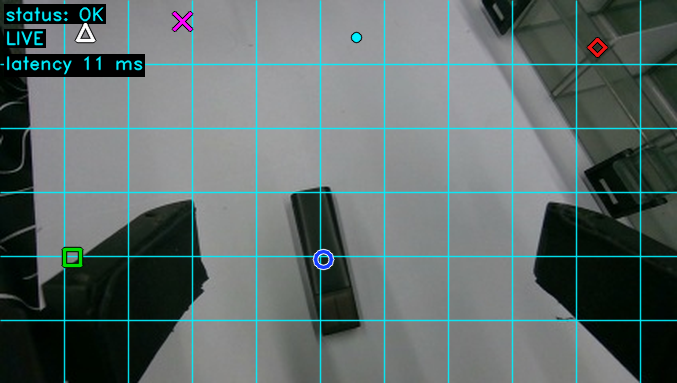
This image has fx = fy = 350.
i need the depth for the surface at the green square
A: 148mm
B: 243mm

A: 148mm

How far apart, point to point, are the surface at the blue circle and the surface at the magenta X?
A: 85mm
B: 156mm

B: 156mm

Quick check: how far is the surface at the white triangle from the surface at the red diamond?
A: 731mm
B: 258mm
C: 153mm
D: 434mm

B: 258mm

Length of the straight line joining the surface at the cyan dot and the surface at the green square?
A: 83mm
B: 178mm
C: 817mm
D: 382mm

B: 178mm

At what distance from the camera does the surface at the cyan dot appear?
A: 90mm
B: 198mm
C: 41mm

B: 198mm

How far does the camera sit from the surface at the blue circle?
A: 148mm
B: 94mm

A: 148mm

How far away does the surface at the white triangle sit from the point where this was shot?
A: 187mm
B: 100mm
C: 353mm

A: 187mm

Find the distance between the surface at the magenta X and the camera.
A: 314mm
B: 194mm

B: 194mm

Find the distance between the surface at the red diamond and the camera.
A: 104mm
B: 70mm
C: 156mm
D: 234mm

C: 156mm

